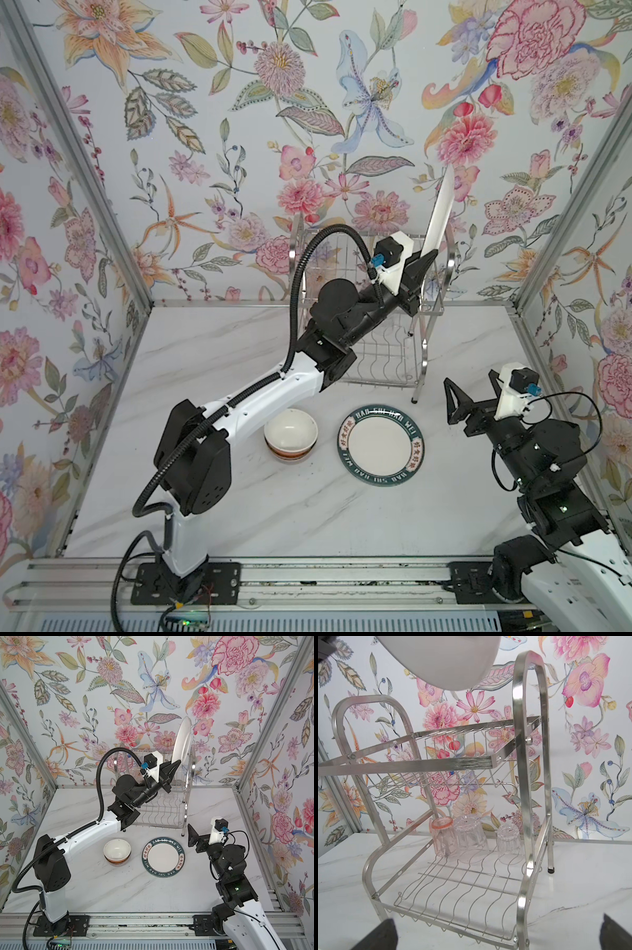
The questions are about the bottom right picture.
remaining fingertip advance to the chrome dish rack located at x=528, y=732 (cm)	18.8
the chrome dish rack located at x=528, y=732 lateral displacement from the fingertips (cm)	4.0 right
